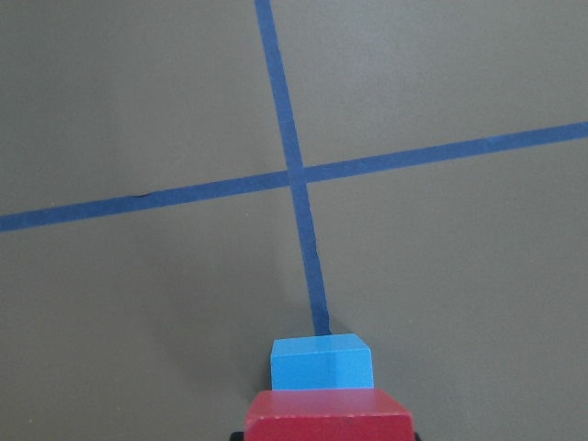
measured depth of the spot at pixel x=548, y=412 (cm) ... 25.0
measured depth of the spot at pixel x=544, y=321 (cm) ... 25.7
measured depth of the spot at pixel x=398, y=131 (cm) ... 26.9
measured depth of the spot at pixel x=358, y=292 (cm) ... 25.7
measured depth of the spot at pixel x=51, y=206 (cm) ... 25.9
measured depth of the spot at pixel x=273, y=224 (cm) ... 26.1
